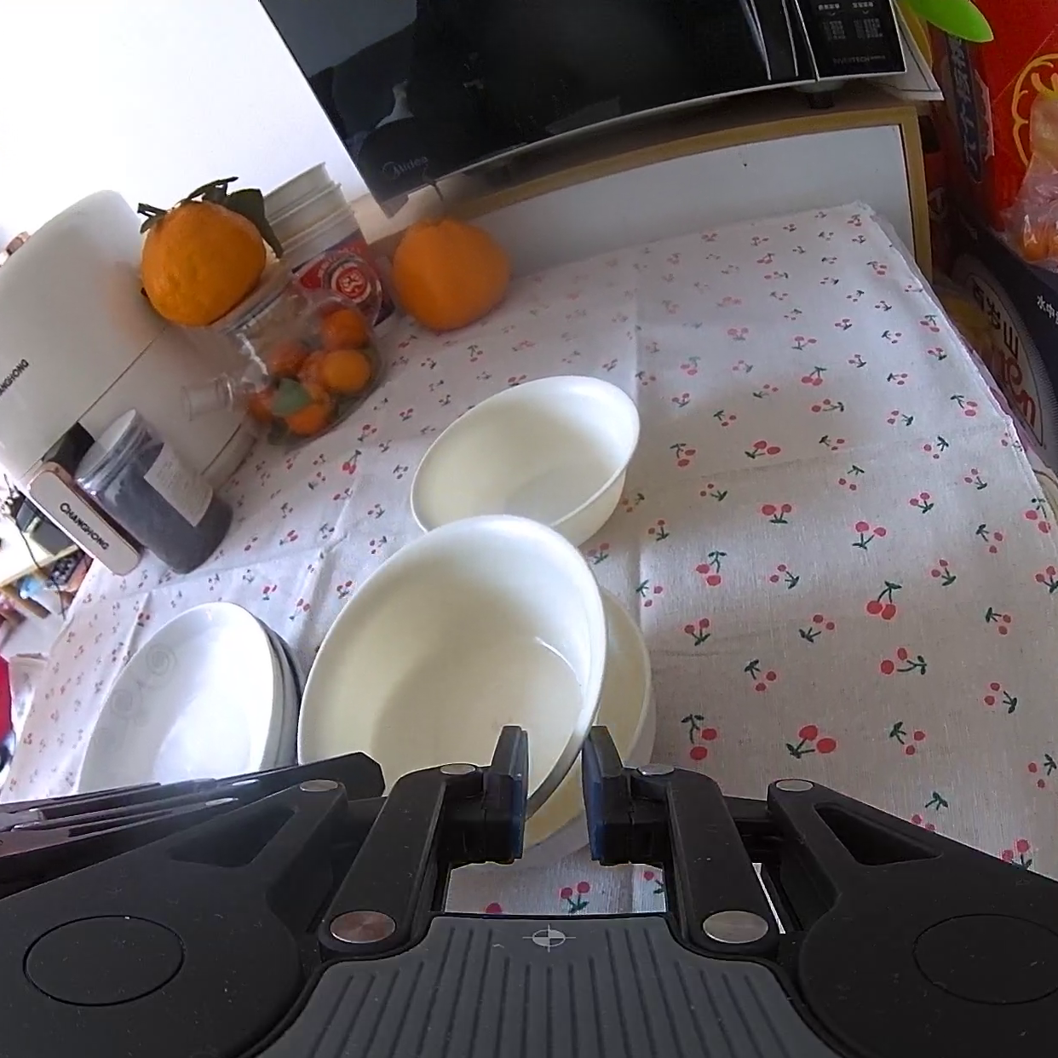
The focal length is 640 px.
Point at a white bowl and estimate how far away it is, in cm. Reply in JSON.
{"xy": [546, 451], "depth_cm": 33.7}
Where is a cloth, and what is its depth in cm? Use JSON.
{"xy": [835, 551], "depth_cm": 24.9}
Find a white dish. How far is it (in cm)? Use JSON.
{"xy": [191, 705], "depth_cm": 31.2}
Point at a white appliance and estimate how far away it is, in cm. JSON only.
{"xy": [59, 347], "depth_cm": 35.1}
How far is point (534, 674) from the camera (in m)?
0.182
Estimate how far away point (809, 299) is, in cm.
36.1
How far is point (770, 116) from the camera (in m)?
0.399
